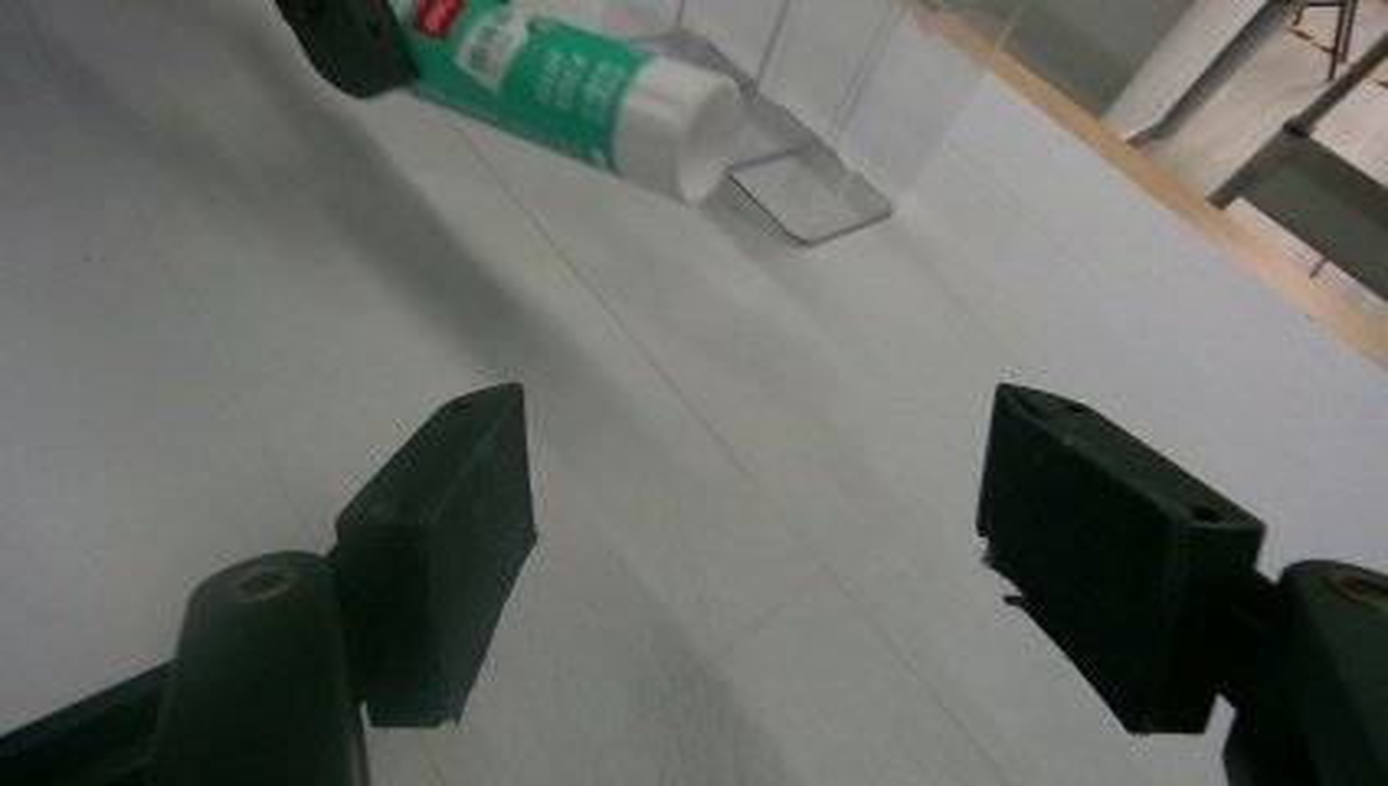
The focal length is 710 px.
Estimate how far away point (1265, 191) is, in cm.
139.5
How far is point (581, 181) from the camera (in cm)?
23.1
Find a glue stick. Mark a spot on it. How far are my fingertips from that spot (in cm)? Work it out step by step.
Where the fingertips would meet: pixel (749, 433), depth ≈ 11.2 cm
Glue stick: pixel (630, 109), depth ≈ 13.5 cm
Ahead = object depth − fingertip depth = 13.5 − 11.2 = 2.3 cm
Right of the fingertips ≈ -2.1 cm
Down from the fingertips ≈ -6.0 cm
Distance = √(ahead² + right² + down²) = √(2.3² + (-2.1)² + (-6.0)²) = 6.8 cm
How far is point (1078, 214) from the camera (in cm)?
31.6
